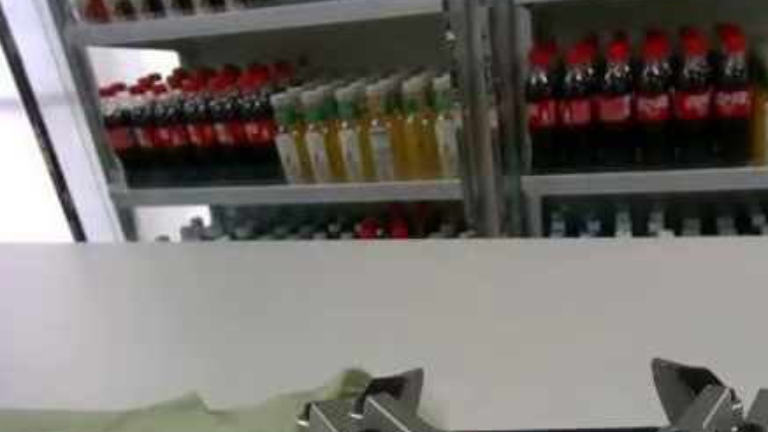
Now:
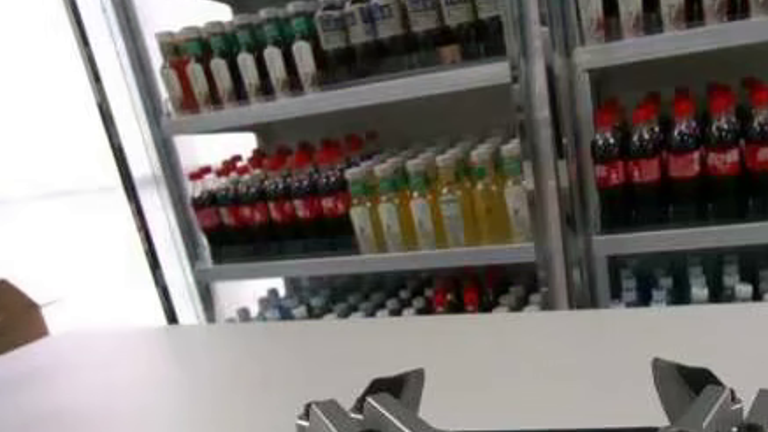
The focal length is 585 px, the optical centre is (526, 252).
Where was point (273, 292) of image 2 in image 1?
[197, 221]
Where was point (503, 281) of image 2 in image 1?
[433, 219]
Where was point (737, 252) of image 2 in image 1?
[664, 198]
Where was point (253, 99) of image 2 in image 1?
[170, 11]
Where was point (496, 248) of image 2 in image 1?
[425, 184]
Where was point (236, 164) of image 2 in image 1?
[153, 82]
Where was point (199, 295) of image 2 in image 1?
[117, 221]
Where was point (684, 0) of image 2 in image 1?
out of view
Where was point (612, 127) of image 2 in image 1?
[546, 66]
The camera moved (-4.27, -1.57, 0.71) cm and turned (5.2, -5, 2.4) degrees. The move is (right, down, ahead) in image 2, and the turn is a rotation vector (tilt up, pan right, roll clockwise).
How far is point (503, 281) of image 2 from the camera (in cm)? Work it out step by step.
Same point in image 1: (433, 219)
Lens distortion: small
With the camera's turn undone = (433, 219) rotated by (-5.2, 5, -2.4) degrees = (485, 275)
Disparity in x = 485 - 503 = -18 px
Pixels from centre = 485 - 526 = -41 px
Depth = (focal length * move right - pixels from centre * move ahead) / disparity = (585 * (-4.27) - (-41) * 0.71) / (-18) = (-2497.95 - (-29.11)) / (-18) = -2468.84 / (-18) = 137.2 cm
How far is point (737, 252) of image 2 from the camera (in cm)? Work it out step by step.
Same point in image 1: (664, 198)
Lens distortion: small
With the camera's turn undone = (664, 198) rotated by (-5.2, 5, -2.4) degrees = (717, 244)
Disparity in x = 717 - 737 = -20 px
Pixels from centre = 717 - 526 = 191 px
Depth = (focal length * move right - pixels from centre * move ahead) / disparity = (585 * (-4.27) - 191 * 0.71) / (-20) = (-2497.95 - 135.61) / (-20) = -2633.56 / (-20) = 131.7 cm
